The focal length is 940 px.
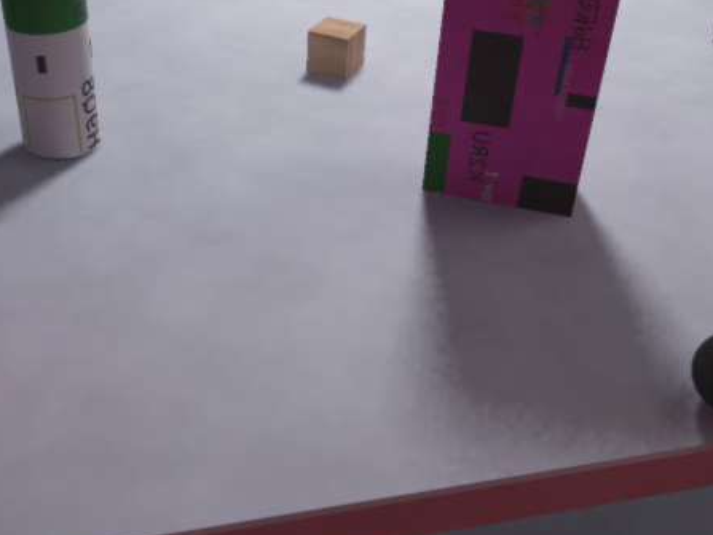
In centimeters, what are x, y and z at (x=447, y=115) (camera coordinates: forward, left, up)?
(57.6, -5.5, 9.2)

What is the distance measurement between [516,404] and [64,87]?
34.0 centimetres

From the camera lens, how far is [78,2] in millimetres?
563

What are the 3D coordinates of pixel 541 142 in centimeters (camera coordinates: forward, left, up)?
(57.0, -10.9, 7.4)

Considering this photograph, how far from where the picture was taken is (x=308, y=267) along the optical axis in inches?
21.14

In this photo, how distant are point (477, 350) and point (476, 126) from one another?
153mm

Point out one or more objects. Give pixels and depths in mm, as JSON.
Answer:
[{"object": "block", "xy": [335, 48], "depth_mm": 724}]

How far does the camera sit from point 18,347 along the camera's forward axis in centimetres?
46.7

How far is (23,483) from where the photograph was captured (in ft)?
1.309

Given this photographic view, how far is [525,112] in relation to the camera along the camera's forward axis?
0.562 meters

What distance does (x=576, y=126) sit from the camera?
559mm

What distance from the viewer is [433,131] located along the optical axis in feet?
1.917

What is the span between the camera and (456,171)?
0.596 m
